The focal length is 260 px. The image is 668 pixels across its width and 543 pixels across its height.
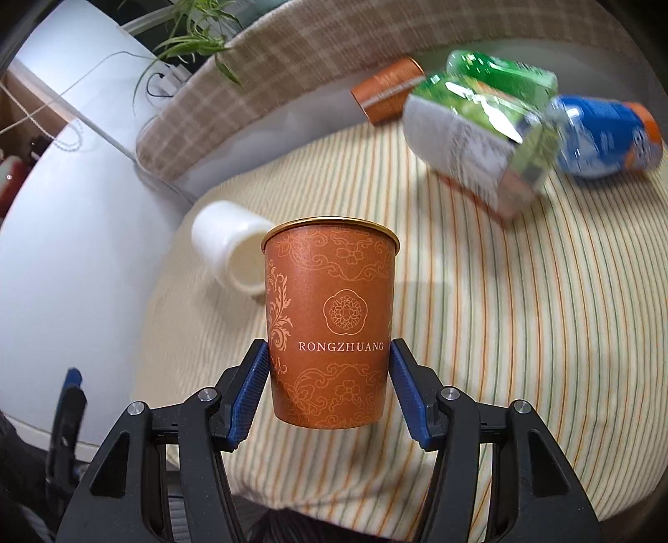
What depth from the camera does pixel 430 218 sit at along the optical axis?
0.185 m

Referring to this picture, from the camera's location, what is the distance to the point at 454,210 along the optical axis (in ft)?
0.578

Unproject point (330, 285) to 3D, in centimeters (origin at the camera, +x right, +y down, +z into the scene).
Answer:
(0.0, 0.3, 9.6)

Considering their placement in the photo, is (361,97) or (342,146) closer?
(361,97)

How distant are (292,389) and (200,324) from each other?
232 mm

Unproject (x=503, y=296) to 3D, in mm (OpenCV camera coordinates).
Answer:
(109, 12, 134)

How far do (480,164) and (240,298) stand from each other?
0.244 m

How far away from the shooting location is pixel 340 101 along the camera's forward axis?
0.303 metres

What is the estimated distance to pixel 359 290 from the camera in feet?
0.321

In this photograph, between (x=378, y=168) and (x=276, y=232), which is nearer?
(x=276, y=232)

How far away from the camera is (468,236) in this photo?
163mm

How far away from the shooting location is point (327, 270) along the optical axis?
0.317ft

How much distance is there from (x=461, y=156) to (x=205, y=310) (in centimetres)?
30.0

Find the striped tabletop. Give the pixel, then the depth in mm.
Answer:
(501, 334), 126 mm

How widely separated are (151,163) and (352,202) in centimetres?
49.3

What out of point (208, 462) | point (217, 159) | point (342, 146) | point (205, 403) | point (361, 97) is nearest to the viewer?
point (208, 462)

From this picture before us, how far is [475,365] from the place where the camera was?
0.127 meters

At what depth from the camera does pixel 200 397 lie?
71 mm
